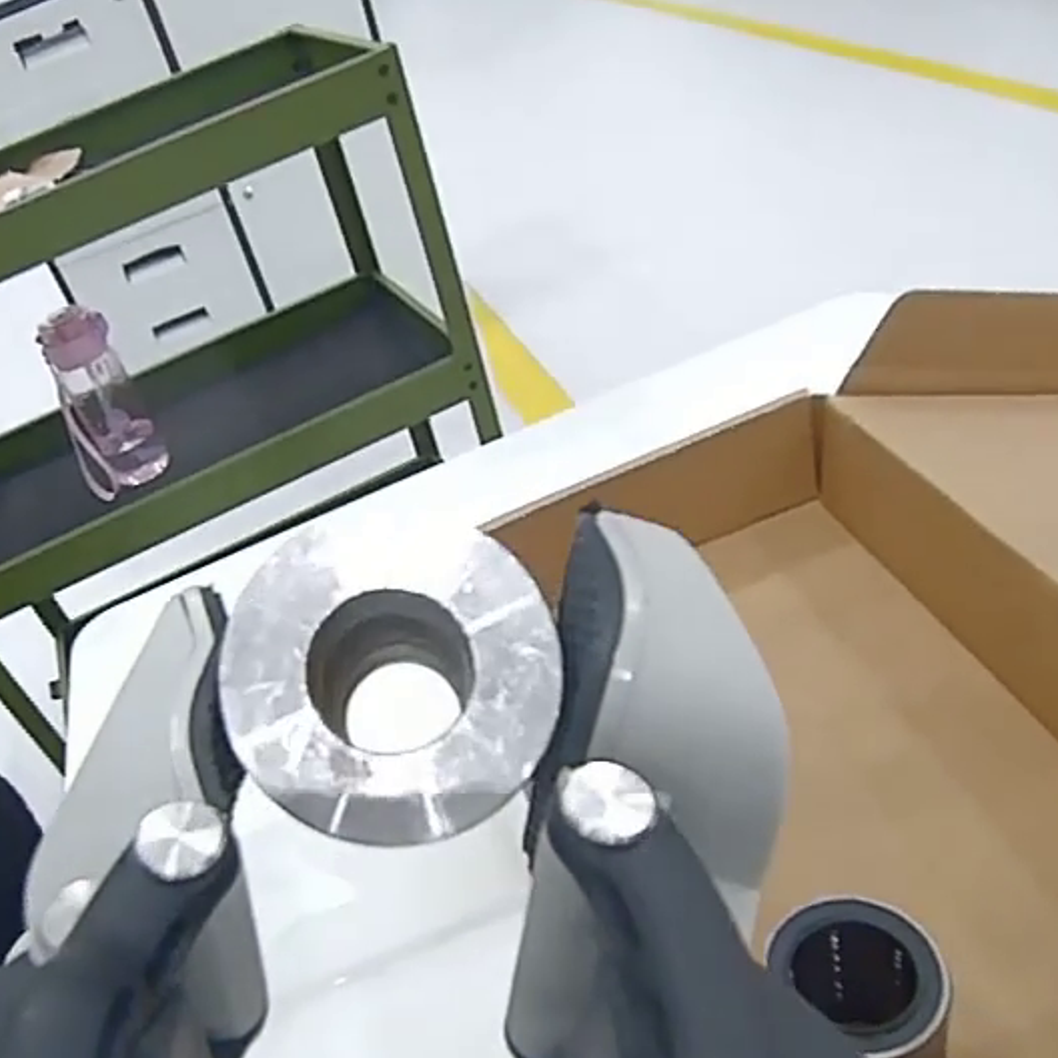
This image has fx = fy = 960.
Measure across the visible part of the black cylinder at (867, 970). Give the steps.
Actual size ≈ 5.2 cm
Endpoints: (800, 909), (945, 1041)
Size in the image = √((945 − 800)² + (1041 − 909)²) = 196 px
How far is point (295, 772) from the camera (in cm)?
10.5
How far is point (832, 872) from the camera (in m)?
0.363
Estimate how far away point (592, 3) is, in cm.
378.6
